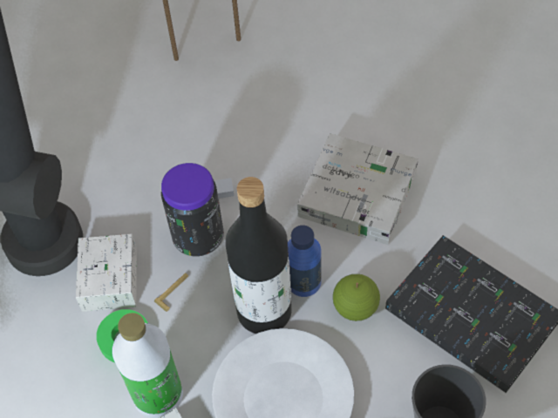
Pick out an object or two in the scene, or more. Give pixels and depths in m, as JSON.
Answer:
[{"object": "book", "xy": [473, 313], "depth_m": 1.275}, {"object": "jar", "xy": [192, 209], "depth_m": 1.263}]

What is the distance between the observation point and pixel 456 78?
5.008 ft

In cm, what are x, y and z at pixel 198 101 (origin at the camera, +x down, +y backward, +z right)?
(-17.1, -152.2, -12.8)

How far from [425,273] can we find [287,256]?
0.236 m

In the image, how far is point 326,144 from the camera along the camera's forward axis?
4.667 ft

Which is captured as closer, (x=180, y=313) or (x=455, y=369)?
(x=455, y=369)

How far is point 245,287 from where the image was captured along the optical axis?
1190 millimetres

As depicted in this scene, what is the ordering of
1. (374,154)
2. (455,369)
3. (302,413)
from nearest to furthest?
(455,369), (302,413), (374,154)

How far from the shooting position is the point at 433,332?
1262 millimetres

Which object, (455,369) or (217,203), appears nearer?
(455,369)

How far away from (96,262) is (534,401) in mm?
613

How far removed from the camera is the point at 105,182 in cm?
144.4

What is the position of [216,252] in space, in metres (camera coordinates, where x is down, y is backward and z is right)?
(0.062, -1.370, -0.089)

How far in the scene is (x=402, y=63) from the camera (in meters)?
1.549

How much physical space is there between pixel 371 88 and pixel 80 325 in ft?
1.925

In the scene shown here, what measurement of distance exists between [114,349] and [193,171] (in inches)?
10.92

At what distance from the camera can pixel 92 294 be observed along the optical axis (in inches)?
50.86

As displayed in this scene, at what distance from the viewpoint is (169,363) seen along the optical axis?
3.776ft
